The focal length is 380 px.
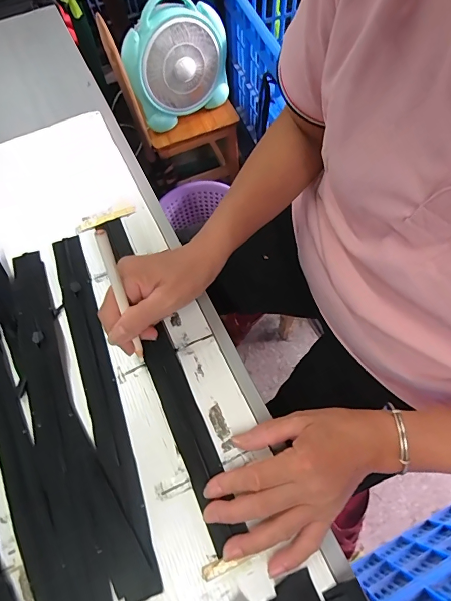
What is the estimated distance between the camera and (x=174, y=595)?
31.0 centimetres

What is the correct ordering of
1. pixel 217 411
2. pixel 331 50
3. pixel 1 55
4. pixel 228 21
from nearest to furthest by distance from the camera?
pixel 331 50, pixel 217 411, pixel 1 55, pixel 228 21

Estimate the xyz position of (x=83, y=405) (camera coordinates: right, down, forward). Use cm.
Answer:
(-13.3, 9.9, 36.9)

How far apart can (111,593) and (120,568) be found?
0.02m

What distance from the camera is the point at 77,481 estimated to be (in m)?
0.34

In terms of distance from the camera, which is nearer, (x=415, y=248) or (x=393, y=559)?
(x=415, y=248)

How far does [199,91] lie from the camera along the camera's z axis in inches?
36.66

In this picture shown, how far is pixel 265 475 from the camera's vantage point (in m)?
0.32

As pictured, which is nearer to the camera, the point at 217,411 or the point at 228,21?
the point at 217,411

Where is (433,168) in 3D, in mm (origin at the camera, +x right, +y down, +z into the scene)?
(126, -79, 225)

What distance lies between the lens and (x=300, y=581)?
1.016 ft

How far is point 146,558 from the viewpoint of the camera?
32.0 centimetres

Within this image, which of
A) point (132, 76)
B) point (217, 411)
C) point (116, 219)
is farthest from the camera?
point (132, 76)

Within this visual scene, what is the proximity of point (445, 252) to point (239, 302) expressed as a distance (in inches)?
13.54

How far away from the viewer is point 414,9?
19.9cm

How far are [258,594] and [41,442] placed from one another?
22.4cm

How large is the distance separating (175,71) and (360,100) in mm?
694

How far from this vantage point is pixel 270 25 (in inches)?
40.85

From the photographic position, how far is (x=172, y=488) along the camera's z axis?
0.34 metres

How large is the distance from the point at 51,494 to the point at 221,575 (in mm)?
158

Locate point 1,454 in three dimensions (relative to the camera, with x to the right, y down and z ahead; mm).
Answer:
(-202, 139, 359)

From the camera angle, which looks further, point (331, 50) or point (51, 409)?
point (51, 409)

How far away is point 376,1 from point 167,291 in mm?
248
